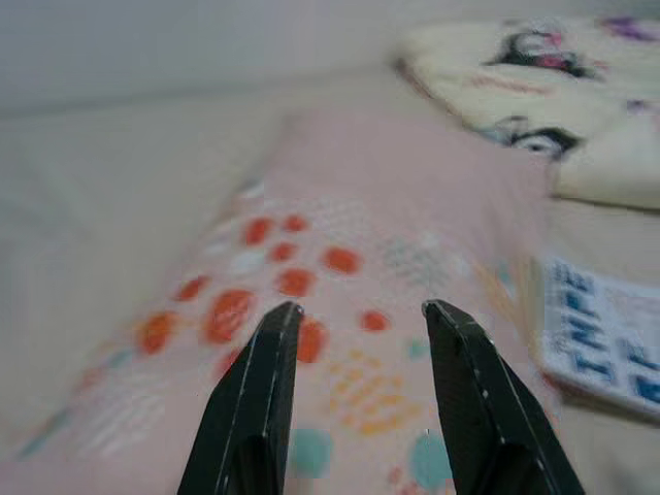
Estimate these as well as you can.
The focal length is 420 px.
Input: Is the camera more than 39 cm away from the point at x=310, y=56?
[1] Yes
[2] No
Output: [1] Yes
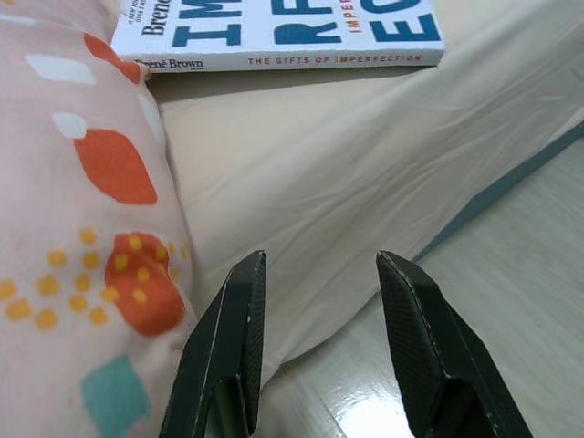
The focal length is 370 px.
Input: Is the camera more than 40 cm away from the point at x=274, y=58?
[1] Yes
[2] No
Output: [2] No
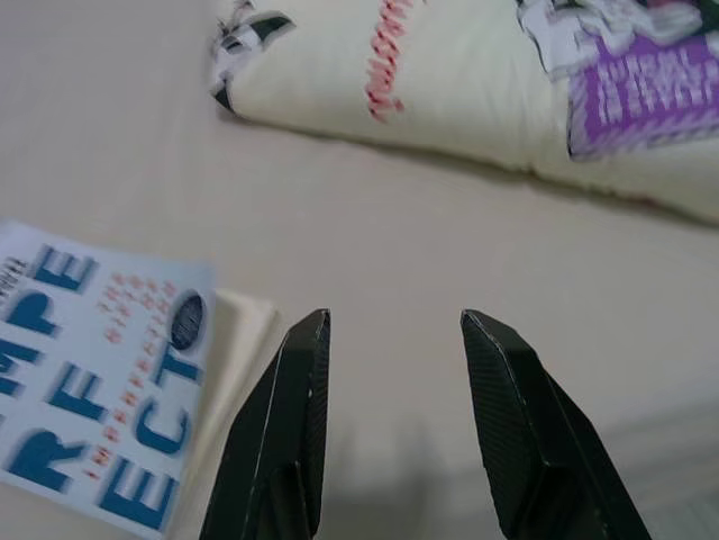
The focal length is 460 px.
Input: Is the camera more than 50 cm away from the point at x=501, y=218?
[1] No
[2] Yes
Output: [1] No
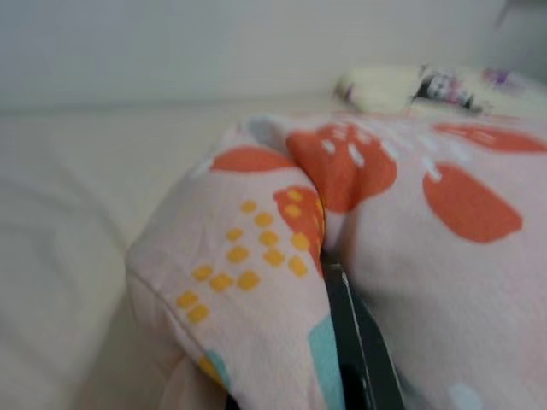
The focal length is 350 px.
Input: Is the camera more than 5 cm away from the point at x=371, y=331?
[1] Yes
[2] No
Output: [1] Yes
